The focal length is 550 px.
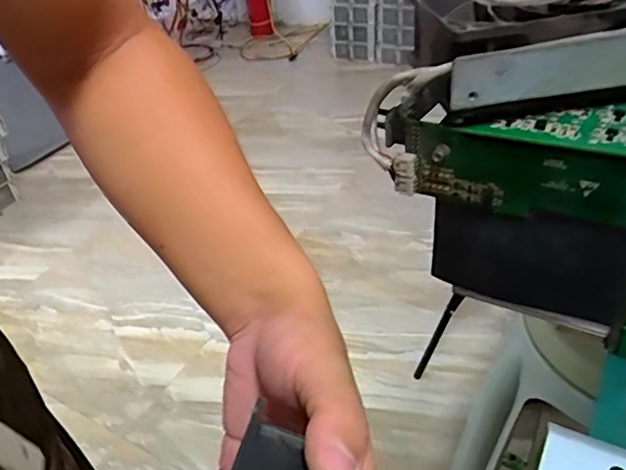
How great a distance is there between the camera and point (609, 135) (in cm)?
23.9

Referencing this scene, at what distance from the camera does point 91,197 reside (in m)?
1.88

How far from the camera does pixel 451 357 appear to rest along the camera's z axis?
3.983 ft

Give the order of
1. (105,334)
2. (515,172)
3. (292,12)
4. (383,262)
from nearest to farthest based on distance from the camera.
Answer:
(515,172) → (105,334) → (383,262) → (292,12)

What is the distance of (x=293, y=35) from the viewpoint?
280.2cm

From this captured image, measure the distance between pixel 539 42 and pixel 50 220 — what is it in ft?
6.09

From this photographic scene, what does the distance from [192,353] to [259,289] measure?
1057 millimetres

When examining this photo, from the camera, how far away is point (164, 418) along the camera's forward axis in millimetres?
1141

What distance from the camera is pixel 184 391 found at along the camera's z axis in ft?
3.93

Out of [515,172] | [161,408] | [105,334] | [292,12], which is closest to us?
[515,172]

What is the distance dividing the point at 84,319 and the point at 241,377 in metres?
1.25

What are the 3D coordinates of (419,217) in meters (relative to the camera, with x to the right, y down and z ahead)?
(0.294, -0.046, 1.556)

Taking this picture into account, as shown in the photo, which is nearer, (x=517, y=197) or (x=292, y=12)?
(x=517, y=197)

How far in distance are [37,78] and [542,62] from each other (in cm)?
28.1

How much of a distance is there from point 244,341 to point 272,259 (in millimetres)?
47

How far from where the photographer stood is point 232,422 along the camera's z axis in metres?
0.28

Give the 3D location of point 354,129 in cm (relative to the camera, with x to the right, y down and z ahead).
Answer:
(15.2, -38.9, 207.0)

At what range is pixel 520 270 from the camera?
0.29 meters

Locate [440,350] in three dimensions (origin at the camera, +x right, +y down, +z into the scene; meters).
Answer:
(0.277, 0.253, 1.230)

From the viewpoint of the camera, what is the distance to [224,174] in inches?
13.01

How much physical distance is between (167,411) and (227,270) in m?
0.96

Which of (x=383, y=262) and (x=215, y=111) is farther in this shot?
(x=383, y=262)

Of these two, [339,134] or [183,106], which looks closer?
[183,106]
